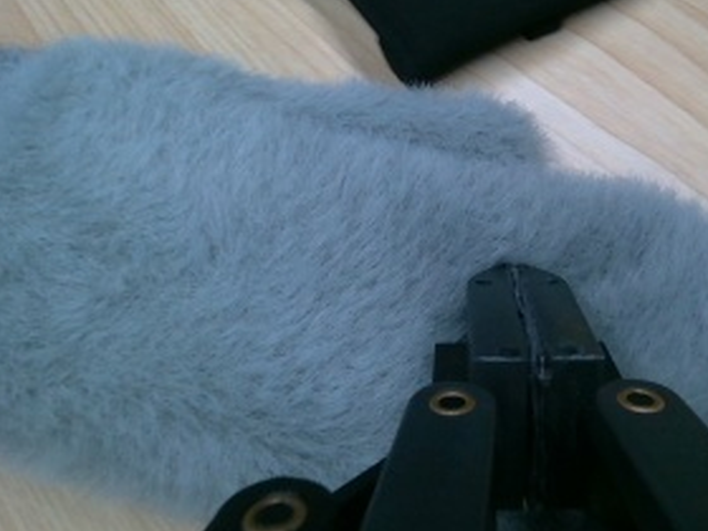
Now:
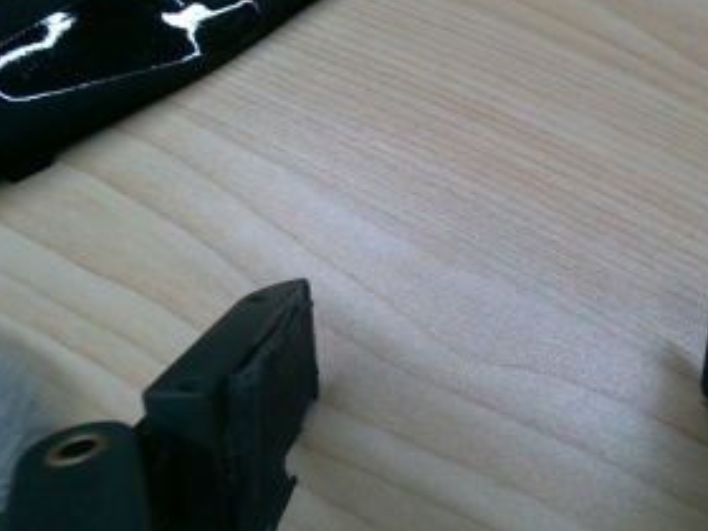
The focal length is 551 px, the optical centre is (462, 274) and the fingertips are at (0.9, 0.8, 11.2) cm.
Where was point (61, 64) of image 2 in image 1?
out of view
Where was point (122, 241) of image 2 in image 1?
[634, 113]
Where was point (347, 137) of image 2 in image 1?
out of view
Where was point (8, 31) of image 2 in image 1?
out of view
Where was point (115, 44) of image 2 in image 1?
out of view
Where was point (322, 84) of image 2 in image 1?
out of view
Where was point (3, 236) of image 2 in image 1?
[531, 89]
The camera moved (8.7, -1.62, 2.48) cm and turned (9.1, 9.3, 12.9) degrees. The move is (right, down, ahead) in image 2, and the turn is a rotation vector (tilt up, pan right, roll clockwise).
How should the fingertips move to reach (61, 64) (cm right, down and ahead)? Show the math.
Match in image 1: out of view, so can't triangulate
Depth ≈ 13.0 cm
Right of the camera = (x - centre x) × depth / focal length = (61 - 462) × 13.0 / 551 = -9.5 cm
Down from the camera = (y - centre y) × depth / focal length = (64 - 274) × 13.0 / 551 = -5.0 cm
Offset = (right, down, depth) - fingertips = (-9.5, -5.0, 13.0) - (0.9, 0.8, 11.2) = (-10.4, -5.8, 1.8) cm
Between the fingers? no
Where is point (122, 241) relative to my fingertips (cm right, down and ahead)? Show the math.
Match in image 1: (634, 113)
Lens distortion: small
With the camera's turn undone = (634, 113) rotated by (-9.1, -9.3, -12.9) degrees = (508, 185)
Shift in x = 508 - 122 = 386 px
Pixels from centre = 508 - 462 = 46 px
Depth = (focal length × move right - pixels from centre × move ahead) / shift = (551 × 8.7 - 46 × 2.48) / 386 = (4793.7 - 114.08) / 386 = 4679.62 / 386 = 12.1 cm
Right of the camera = (x - centre x) × depth / focal length = (122 - 462) × 12.1 / 551 = -7.5 cm
Down from the camera = (y - centre y) × depth / focal length = (241 - 274) × 12.1 / 551 = -0.7 cm
Offset = (right, down, depth) - fingertips = (-7.5, -0.7, 12.1) - (0.9, 0.8, 11.2) = (-8.4, -1.5, 0.9) cm
Between the fingers? no
